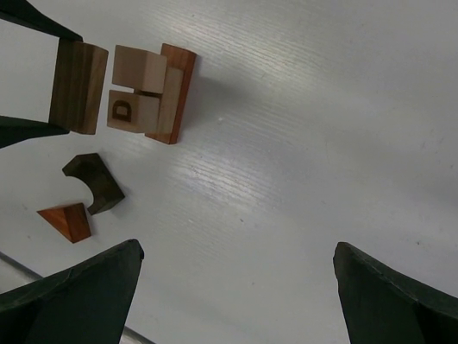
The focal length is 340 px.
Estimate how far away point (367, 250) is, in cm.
31.2
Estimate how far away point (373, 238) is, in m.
0.308
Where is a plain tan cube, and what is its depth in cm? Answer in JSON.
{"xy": [139, 68], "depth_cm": 26.0}
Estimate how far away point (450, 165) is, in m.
0.277
